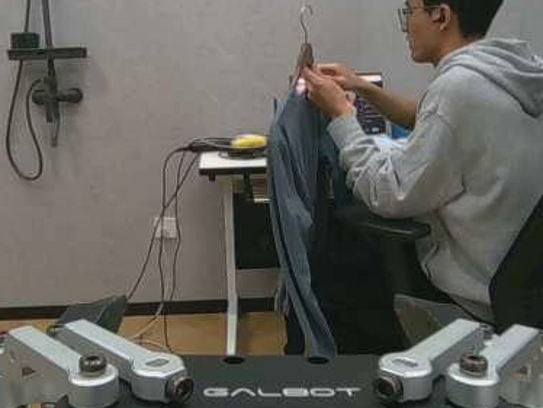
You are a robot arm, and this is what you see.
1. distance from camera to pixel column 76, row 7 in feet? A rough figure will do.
~6 feet
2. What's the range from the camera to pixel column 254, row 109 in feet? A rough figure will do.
~6 feet
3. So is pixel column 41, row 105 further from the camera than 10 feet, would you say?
no
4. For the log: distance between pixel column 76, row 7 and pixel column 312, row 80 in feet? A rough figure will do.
~4 feet
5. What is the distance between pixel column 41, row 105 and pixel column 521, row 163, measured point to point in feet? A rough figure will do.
~5 feet
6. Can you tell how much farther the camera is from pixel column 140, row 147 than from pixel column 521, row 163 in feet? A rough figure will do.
~3 feet
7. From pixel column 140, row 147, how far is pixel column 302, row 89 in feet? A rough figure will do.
~3 feet
